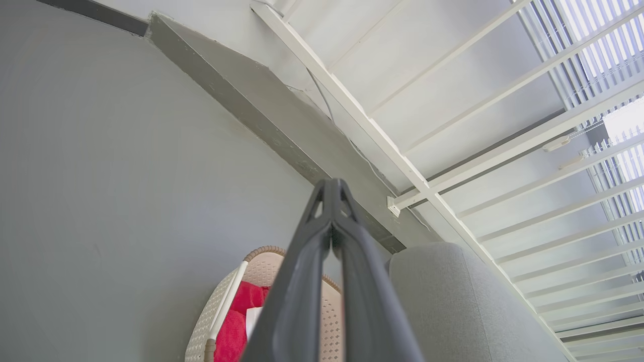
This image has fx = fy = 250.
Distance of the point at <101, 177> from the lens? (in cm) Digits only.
42.2
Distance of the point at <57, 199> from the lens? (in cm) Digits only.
36.3
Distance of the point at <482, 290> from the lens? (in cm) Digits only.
56.1
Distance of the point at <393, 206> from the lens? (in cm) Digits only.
101.3
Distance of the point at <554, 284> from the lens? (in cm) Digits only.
110.4
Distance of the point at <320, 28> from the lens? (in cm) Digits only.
79.9
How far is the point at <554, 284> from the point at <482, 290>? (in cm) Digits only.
94.2
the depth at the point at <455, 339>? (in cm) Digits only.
48.6
